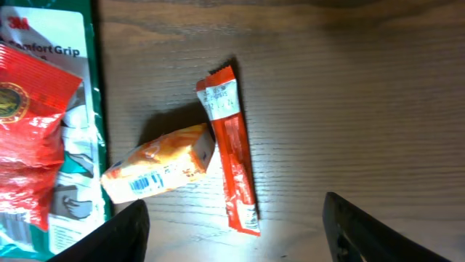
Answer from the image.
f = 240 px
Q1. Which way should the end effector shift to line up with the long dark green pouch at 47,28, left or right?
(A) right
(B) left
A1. B

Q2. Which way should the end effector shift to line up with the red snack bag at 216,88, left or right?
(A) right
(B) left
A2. B

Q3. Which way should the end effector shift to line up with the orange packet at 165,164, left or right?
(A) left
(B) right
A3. A

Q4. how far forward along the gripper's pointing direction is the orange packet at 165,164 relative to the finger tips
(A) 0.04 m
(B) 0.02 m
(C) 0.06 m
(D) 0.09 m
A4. C

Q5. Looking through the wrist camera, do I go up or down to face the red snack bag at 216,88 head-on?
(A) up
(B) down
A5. A

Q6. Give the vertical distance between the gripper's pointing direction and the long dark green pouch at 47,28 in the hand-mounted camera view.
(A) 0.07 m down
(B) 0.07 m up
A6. B

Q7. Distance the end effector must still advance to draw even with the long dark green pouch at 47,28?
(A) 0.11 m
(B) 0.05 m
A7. A

